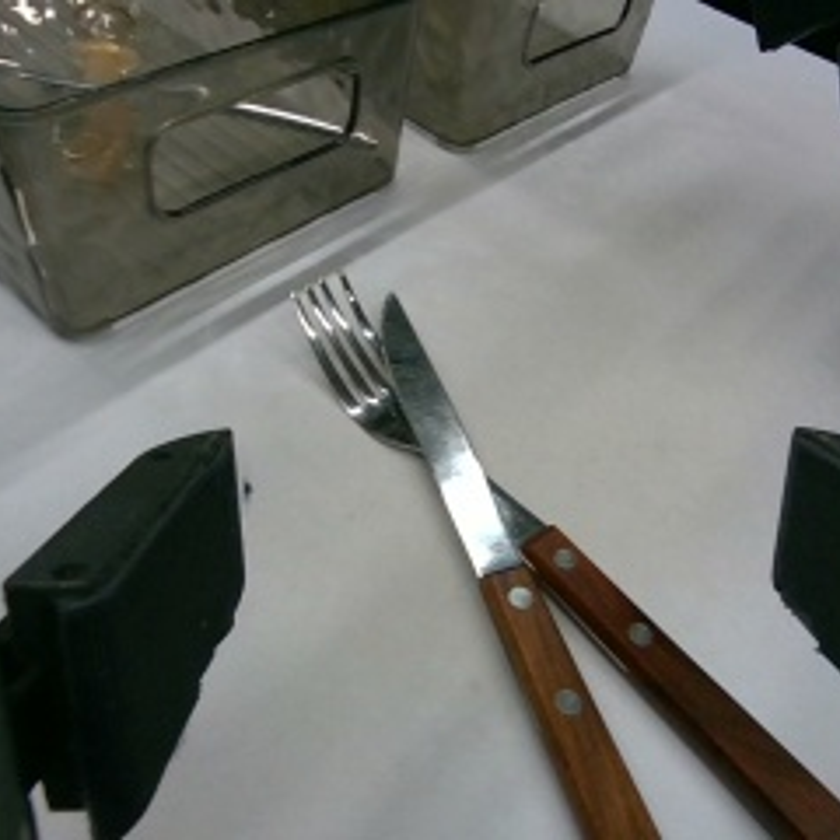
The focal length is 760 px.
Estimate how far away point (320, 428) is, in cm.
22.8
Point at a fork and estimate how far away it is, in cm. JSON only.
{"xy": [799, 806], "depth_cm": 16.9}
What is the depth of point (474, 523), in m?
0.207
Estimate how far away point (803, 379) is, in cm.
27.8
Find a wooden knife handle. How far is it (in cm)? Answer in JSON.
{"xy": [596, 782], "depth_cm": 16.6}
